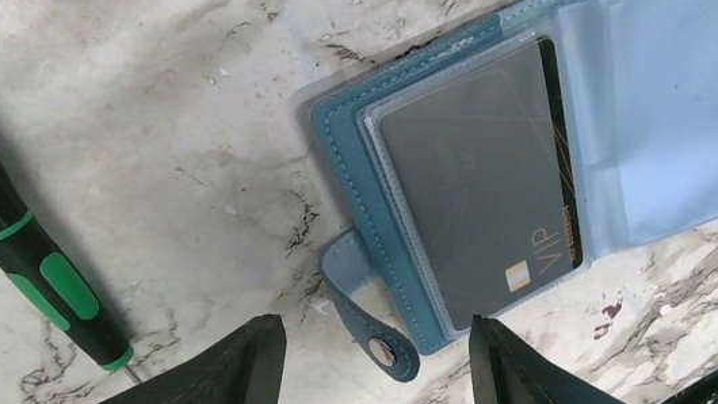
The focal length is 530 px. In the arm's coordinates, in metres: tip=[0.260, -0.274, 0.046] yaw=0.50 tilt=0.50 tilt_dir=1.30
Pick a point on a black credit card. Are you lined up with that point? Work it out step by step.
Black credit card: at (478, 151)
Going straight down, the gripper lands at: (366, 312)
Offset right in the image ≈ 0.037 m
Offset up in the image ≈ 0.043 m
Image right, in the arm's axes = (cos(yaw), sin(yaw)) = (cos(0.50), sin(0.50)) = (0.878, 0.479)
Image up, in the arm's axes = (-sin(yaw), cos(yaw)) = (-0.479, 0.878)
Move = offset right · image right + offset up · image up = 0.037 · (0.878, 0.479) + 0.043 · (-0.479, 0.878) = (0.012, 0.055) m
Target = tip + move = (0.260, -0.274) + (0.012, 0.055) = (0.272, -0.219) m
Distance to move = √(0.012² + 0.055²) = 0.056 m
Lined up (within 0.02 m)? 0.056 ≥ 0.02, so no
